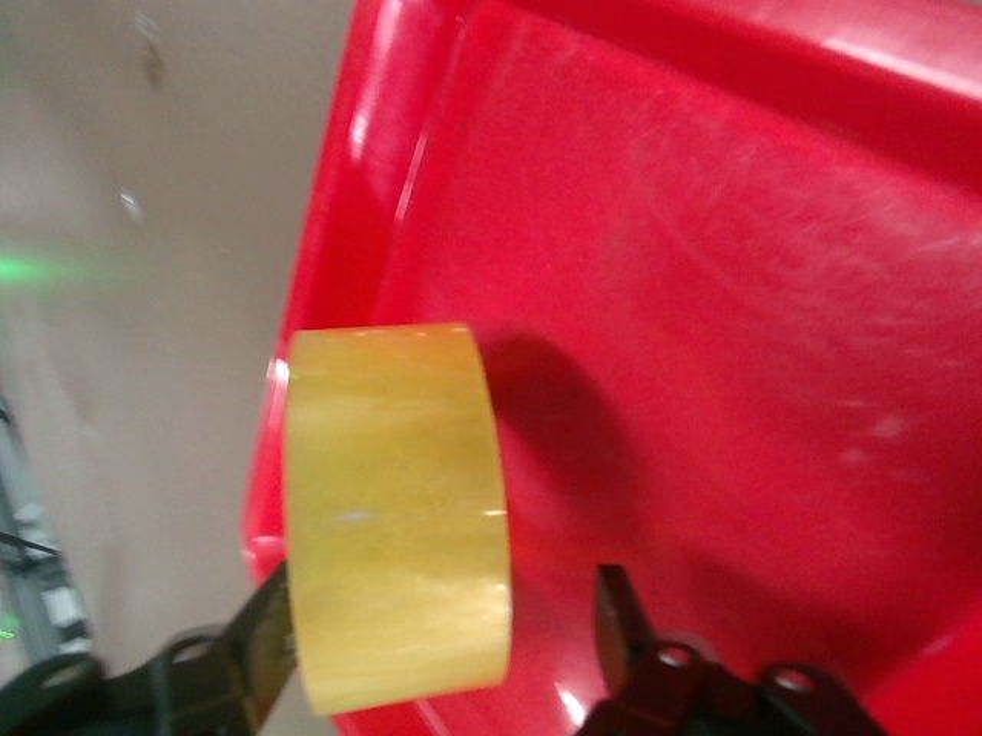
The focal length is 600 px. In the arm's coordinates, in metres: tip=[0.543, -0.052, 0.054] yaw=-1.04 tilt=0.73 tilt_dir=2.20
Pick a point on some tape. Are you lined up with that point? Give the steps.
Tape: pixel (396, 514)
Spot straight below the gripper: (571, 520)
Error right in the picture ≈ 0.017 m (measured in the arm's xy plane; from this camera angle, the point appears left of the landing spot)
Error up in the picture ≈ 0.037 m
Picture right, in the arm's axes = (cos(yaw), sin(yaw)) = (cos(-1.04), sin(-1.04)) = (0.506, -0.862)
Picture up, in the arm's axes = (-sin(yaw), cos(yaw)) = (0.862, 0.506)
Move = error right × picture right + error up × picture up = 0.017 × (0.506, -0.862) + 0.037 × (0.862, 0.506) = (0.040, 0.004) m
Target = tip + move = (0.543, -0.052) + (0.040, 0.004) = (0.583, -0.048) m
Length of the move = √(0.040² + 0.004²) = 0.040 m
Lined up (within 0.02 m)? 0.040 ≥ 0.02, so no
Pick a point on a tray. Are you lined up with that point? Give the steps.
Tray: pixel (737, 307)
Spot straight below the gripper: (571, 520)
Error right in the picture ≈ 0.052 m
Error up in the picture ≈ 0.075 m
Picture right, in the arm's axes = (cos(yaw), sin(yaw)) = (cos(-1.04), sin(-1.04)) = (0.506, -0.862)
Picture up, in the arm's axes = (-sin(yaw), cos(yaw)) = (0.862, 0.506)
Move = error right × picture right + error up × picture up = 0.052 × (0.506, -0.862) + 0.075 × (0.862, 0.506) = (0.091, -0.007) m
Target = tip + move = (0.543, -0.052) + (0.091, -0.007) = (0.634, -0.059) m
Length of the move = √(0.091² + (-0.007)²) = 0.091 m
Lined up (within 0.02 m)? 0.091 ≥ 0.02, so no
